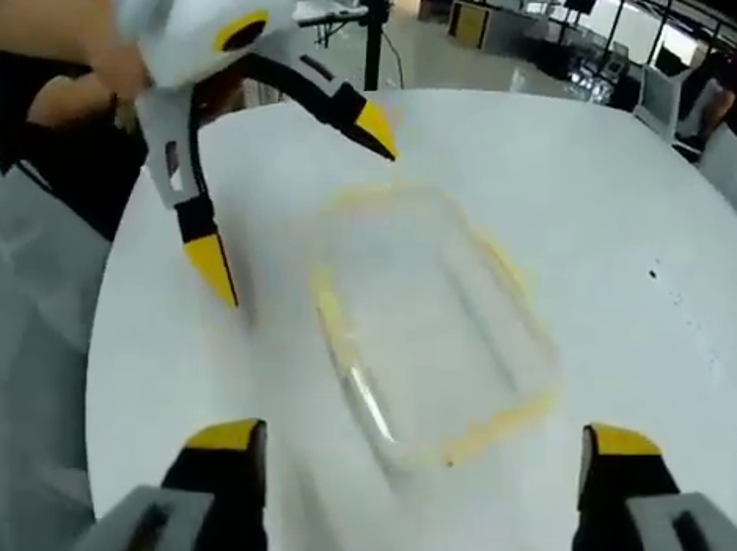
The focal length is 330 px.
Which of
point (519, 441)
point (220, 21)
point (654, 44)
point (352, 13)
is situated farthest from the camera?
point (654, 44)

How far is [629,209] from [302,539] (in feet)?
1.719

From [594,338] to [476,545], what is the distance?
197 mm

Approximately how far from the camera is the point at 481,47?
10.761 feet

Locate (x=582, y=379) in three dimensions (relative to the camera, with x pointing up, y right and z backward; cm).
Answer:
(-8.5, 16.5, -21.2)

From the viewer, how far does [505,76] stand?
2.800 m

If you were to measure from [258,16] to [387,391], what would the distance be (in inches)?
8.98

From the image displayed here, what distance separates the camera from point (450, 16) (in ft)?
11.637

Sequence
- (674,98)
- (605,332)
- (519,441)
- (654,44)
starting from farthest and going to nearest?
(654,44)
(674,98)
(605,332)
(519,441)

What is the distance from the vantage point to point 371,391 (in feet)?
0.703

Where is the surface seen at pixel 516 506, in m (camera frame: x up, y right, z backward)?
(-0.152, 0.088, -0.159)

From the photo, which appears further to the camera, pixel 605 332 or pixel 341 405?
pixel 605 332

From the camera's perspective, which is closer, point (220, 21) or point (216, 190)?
point (220, 21)

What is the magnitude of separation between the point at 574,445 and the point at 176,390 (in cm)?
29.3

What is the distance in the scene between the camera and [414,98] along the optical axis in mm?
520

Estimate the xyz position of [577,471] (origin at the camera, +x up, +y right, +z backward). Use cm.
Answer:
(-14.2, 14.0, -16.7)

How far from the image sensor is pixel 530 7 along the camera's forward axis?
119.33 inches

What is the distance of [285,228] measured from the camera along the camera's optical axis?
30.8 centimetres

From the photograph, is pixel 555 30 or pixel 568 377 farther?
pixel 555 30

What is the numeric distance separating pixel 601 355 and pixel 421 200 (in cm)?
23.4

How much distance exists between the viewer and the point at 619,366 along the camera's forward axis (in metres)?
0.215

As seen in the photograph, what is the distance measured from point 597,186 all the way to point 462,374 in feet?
1.212

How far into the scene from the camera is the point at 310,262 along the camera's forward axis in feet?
0.927
